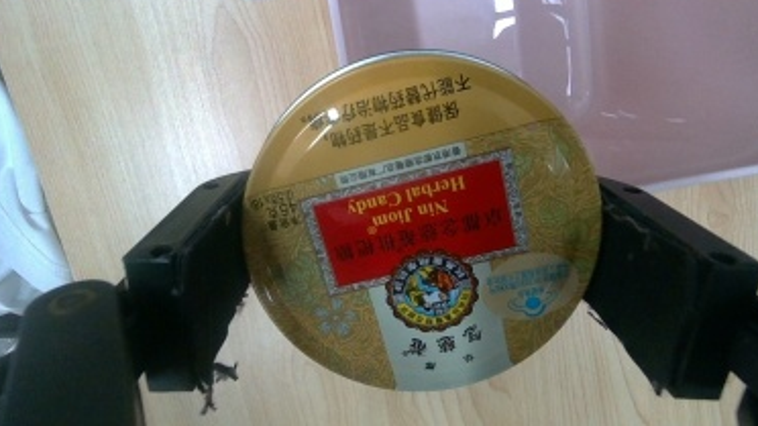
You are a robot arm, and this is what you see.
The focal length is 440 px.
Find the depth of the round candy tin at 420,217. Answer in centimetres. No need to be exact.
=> The depth is 8 cm.
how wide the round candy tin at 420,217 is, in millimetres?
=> 67 mm
